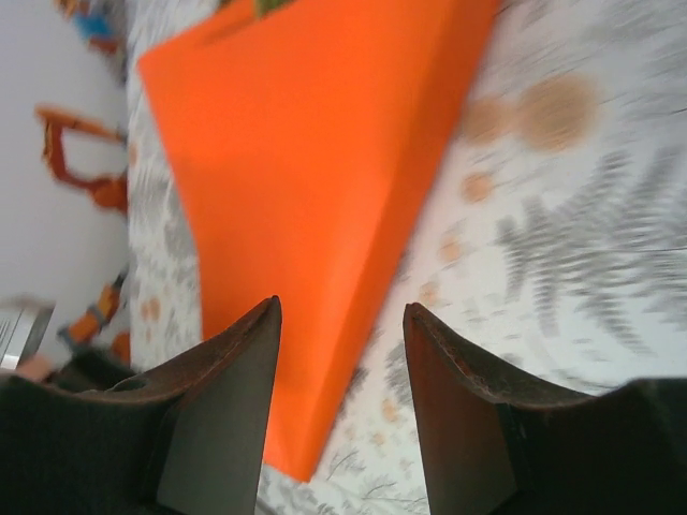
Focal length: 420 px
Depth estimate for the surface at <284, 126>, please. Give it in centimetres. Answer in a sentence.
The distance between the lens and the surface at <284, 126> is 28.7 centimetres.
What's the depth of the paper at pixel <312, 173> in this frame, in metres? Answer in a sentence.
The paper at pixel <312, 173> is at a depth of 0.276 metres.
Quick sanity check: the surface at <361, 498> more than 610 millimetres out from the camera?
Nope
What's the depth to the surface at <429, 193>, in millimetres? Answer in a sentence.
The surface at <429, 193> has a depth from the camera of 280 millimetres.
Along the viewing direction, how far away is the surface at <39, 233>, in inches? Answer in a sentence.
In this image, the depth of the surface at <39, 233> is roughly 25.5 inches.
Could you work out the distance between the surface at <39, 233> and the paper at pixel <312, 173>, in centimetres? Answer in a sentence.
The paper at pixel <312, 173> lies at a distance from the surface at <39, 233> of about 58.8 centimetres.
